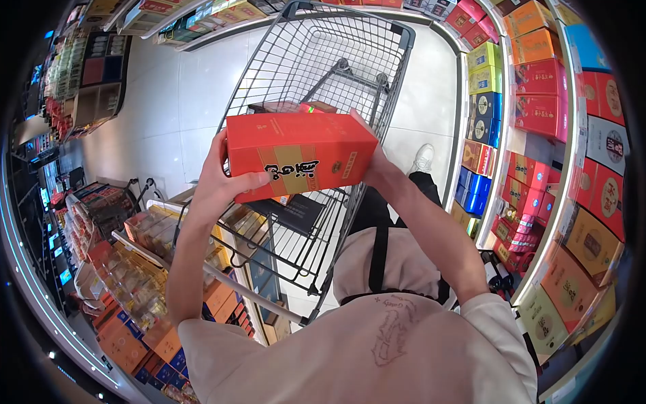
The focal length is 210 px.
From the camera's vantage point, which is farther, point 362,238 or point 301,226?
point 301,226

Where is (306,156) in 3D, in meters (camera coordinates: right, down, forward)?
(-0.022, -0.063, 0.282)

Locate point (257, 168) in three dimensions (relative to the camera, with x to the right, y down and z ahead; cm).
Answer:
(-8.4, -4.3, 25.8)

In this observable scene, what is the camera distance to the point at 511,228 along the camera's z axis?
563mm

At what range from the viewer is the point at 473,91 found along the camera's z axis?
31.10 inches

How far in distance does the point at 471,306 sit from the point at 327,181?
304 millimetres

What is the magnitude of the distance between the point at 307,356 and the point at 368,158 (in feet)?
1.034

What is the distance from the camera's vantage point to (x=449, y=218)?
0.290 m

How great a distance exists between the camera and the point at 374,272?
424 millimetres

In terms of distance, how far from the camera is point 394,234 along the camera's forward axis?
0.512m

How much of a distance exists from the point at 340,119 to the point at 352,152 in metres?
0.078

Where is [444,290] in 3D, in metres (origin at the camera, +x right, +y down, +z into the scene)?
(0.288, 0.209, 0.402)

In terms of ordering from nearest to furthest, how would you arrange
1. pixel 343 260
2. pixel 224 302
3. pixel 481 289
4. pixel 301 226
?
pixel 481 289 → pixel 343 260 → pixel 301 226 → pixel 224 302

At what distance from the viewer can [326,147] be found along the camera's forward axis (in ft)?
0.935

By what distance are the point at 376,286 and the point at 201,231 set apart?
0.347 m

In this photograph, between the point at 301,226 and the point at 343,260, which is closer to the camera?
the point at 343,260

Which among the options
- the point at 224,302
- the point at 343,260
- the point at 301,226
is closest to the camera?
the point at 343,260

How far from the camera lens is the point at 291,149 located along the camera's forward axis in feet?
0.858

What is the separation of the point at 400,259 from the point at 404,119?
1128 millimetres

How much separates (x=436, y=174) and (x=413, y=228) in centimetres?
110.0

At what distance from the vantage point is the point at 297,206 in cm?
71.5

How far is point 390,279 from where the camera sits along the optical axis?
0.400 meters

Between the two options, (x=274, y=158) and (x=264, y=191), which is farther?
(x=264, y=191)
